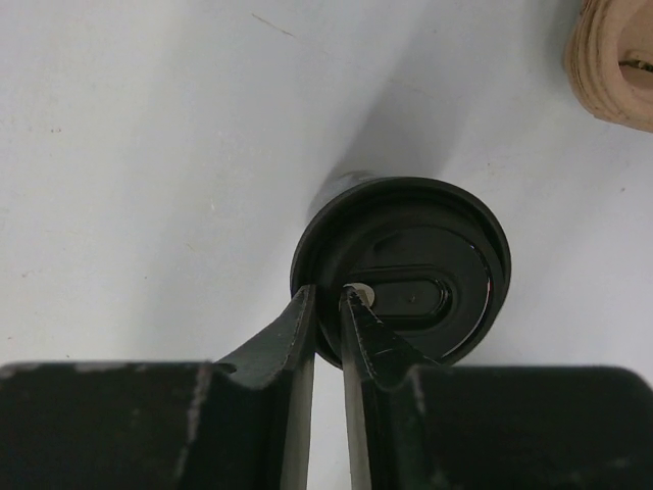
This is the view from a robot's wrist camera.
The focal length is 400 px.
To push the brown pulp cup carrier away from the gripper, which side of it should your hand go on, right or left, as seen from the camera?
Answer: Left
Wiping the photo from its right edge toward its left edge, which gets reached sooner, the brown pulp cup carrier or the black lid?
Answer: The brown pulp cup carrier
